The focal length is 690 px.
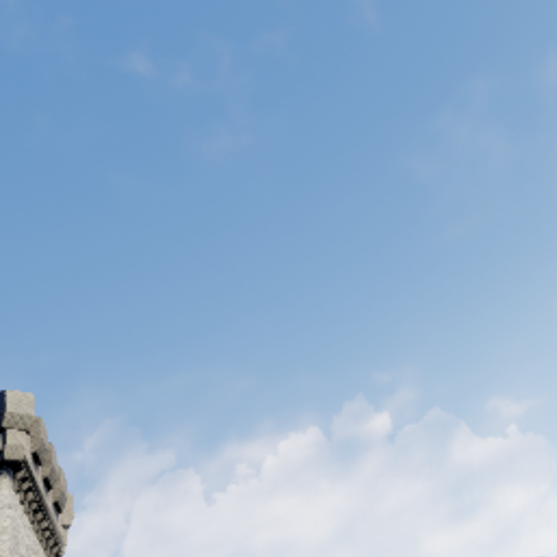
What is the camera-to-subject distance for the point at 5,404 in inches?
1455

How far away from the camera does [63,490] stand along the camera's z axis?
142 ft

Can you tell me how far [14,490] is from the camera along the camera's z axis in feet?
120

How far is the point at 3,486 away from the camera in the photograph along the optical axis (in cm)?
3582

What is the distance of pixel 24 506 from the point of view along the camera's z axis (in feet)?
126

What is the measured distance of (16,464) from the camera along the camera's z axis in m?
36.6
